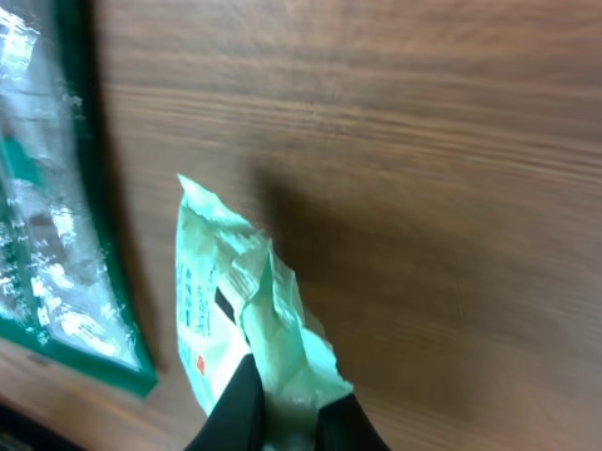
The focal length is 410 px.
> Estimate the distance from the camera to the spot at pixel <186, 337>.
Roughly 11.3 cm from the viewpoint.
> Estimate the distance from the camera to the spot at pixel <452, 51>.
Roughly 9.5 cm from the viewpoint.
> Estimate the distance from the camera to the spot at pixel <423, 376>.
Roughly 14.9 cm from the viewpoint.
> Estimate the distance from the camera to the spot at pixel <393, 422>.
Roughly 17.0 cm from the viewpoint.
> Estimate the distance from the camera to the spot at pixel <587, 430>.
Roughly 13.2 cm from the viewpoint.
